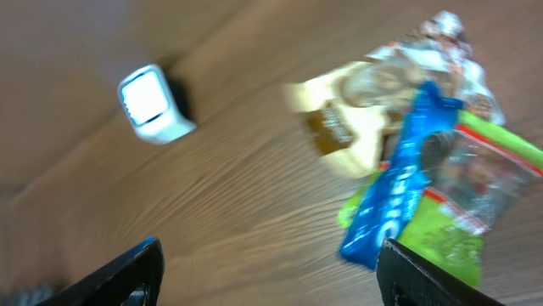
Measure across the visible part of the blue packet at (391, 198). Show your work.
Physical size ≈ 18.2 cm
Endpoints: (360, 263), (442, 97)
Size in the image = √((442 - 360)² + (263 - 97)²) = 185 px
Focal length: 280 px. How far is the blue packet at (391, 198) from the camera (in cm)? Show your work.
Distance = focal length × physical size / size in the image = 280 × 18.2 / 185 = 27.5 cm
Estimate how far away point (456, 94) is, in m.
0.297
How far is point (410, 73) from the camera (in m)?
0.322
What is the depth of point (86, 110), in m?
0.644
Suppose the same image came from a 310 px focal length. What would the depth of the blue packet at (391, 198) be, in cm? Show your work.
Distance = focal length × physical size / size in the image = 310 × 18.2 / 185 = 30.5 cm
